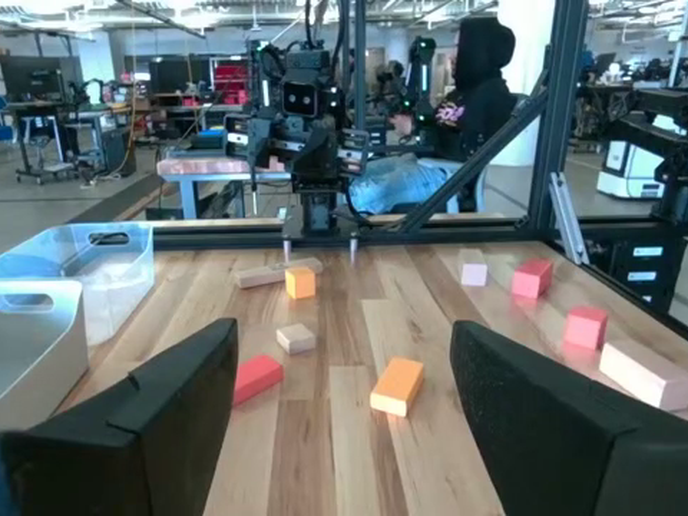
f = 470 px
Find the depth of the red block at (255,379). I need it in m. Round it. I'd say 0.39 metres.
How far from the camera would you say the spot at pixel (455,354) is, in m? Round it. About 0.11 metres from the camera.
Verify: the spot at pixel (108,300) has smaller depth from the camera than the orange block at (396,386). Write 1 for yes and 0 for no. 0
Estimate the distance from the camera to the spot at pixel (496,101). I need it in m. Round it. Maybe 1.77 metres.
Which object has the greater depth, the spot at pixel (215,420) or the spot at pixel (486,99)? the spot at pixel (486,99)
Is the spot at pixel (670,178) set back farther from the camera than the spot at pixel (485,374)? Write 1 for yes and 0 for no. 1
